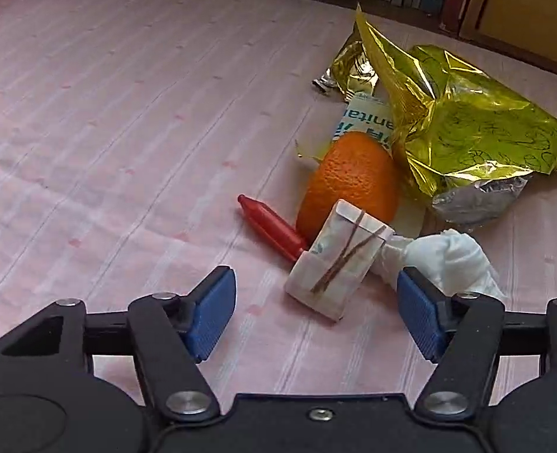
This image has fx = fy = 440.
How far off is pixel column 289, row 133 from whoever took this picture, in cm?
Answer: Pixel column 289, row 133 has a depth from the camera of 24.4 centimetres.
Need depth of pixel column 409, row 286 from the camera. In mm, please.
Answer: Pixel column 409, row 286 sits 130 millimetres from the camera.
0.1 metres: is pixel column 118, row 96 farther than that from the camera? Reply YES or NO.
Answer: YES
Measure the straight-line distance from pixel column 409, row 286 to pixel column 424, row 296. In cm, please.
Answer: Taking depth into account, pixel column 409, row 286 and pixel column 424, row 296 are 1.5 centimetres apart.
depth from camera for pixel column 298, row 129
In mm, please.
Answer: In camera coordinates, pixel column 298, row 129 has a depth of 246 millimetres.
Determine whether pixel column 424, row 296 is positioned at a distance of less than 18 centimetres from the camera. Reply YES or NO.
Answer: YES
